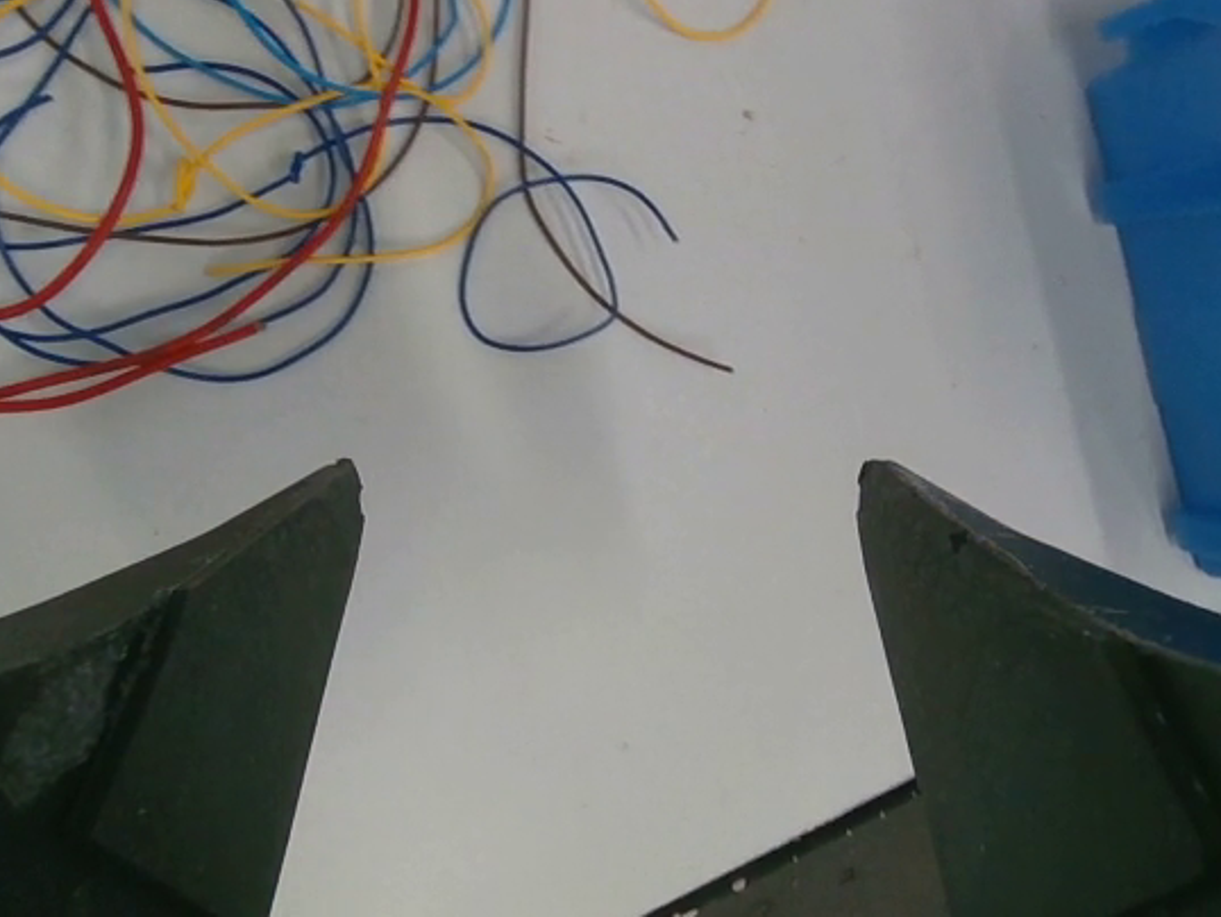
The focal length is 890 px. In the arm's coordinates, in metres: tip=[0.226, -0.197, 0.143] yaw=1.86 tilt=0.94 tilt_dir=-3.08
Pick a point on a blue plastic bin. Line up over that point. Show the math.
Blue plastic bin: pixel (1215, 112)
Where the gripper would land: (488, 446)
Offset right in the picture ≈ 0.234 m
Offset up in the picture ≈ 0.108 m
Picture right, in the arm's axes = (cos(yaw), sin(yaw)) = (cos(1.86), sin(1.86)) = (-0.285, 0.958)
Picture up, in the arm's axes = (-sin(yaw), cos(yaw)) = (-0.958, -0.285)
Move = offset right * picture right + offset up * picture up = 0.234 * (-0.285, 0.958) + 0.108 * (-0.958, -0.285) = (-0.170, 0.193) m
Goal = tip + move = (0.226, -0.197) + (-0.170, 0.193) = (0.056, -0.004) m
Distance to move = sqrt((-0.170)^2 + 0.193^2) = 0.257 m
Already lined up (within 0.02 m)? 0.257 >= 0.02, so no
